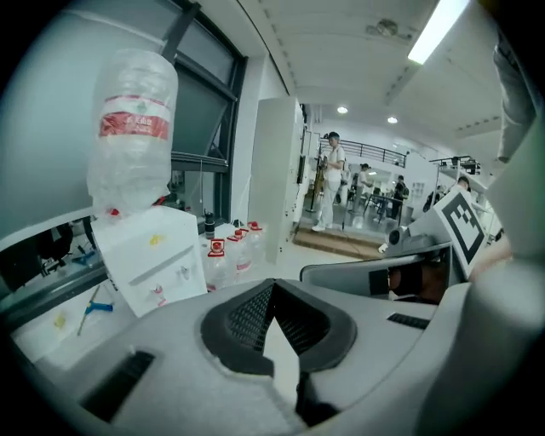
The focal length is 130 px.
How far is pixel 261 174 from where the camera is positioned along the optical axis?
131.4 centimetres

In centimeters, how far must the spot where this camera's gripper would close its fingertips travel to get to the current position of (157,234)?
35.5

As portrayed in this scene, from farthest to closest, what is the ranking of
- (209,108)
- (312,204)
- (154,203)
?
(312,204) > (209,108) > (154,203)

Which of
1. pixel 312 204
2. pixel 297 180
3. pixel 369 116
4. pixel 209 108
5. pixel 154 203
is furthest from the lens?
pixel 369 116

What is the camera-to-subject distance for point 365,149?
5059 millimetres

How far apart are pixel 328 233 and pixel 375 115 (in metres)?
6.898

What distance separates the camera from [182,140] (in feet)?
2.906

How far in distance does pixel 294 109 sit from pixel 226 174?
1028 mm

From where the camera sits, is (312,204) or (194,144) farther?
(312,204)

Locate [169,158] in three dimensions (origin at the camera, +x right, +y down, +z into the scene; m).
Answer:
(-0.338, -0.188, 0.334)

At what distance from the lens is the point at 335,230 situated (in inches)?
89.15

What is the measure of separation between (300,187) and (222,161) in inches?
47.98

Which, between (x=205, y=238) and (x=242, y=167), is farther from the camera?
(x=242, y=167)

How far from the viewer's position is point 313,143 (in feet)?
6.007

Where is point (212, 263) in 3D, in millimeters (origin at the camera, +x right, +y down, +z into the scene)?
(-401, 320, 788)

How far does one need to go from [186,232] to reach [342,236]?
7.404 ft

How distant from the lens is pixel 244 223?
5.003 ft

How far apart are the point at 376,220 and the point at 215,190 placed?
4.034 metres

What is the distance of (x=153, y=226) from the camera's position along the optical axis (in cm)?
26.6

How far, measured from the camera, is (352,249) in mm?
1814

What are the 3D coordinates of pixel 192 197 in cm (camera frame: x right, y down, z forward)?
(-91.1, -21.8, 133.4)

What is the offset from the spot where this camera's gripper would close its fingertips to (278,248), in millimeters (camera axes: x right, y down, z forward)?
(59, 315, 1327)

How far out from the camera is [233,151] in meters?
1.366

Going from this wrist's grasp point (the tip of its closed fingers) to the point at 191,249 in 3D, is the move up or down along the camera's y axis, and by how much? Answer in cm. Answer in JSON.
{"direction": "down", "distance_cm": 6.7}

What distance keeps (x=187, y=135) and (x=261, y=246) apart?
4.298ft

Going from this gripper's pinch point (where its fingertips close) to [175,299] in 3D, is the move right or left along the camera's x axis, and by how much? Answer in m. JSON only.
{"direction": "left", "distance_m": 0.376}

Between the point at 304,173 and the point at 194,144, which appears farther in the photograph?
the point at 304,173
